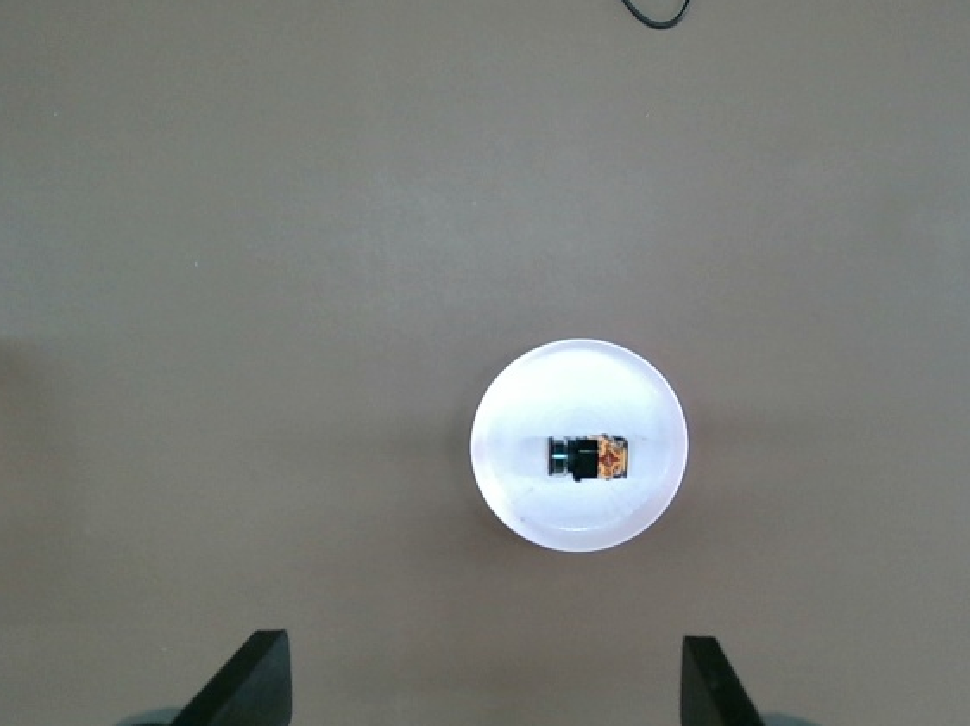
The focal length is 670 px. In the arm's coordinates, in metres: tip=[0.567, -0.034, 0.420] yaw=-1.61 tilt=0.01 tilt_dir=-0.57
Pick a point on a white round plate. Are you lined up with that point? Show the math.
White round plate: at (516, 494)
Where the gripper would land: (517, 425)
Gap right in the picture ≈ -0.001 m
Gap up in the picture ≈ -0.061 m
Picture right, in the arm's axes = (cos(yaw), sin(yaw)) = (cos(-1.61), sin(-1.61)) = (-0.039, -0.999)
Picture up, in the arm's axes = (-sin(yaw), cos(yaw)) = (0.999, -0.039)
Move = gap right * picture right + gap up * picture up = -0.001 * (-0.039, -0.999) + (-0.061) * (0.999, -0.039) = (-0.061, 0.003) m
New position = tip + move = (0.567, -0.034) + (-0.061, 0.003) = (0.506, -0.031) m
Length of the move = sqrt((-0.061)^2 + 0.003^2) = 0.061 m
Lined up (within 0.02 m)? 0.061 >= 0.02, so no
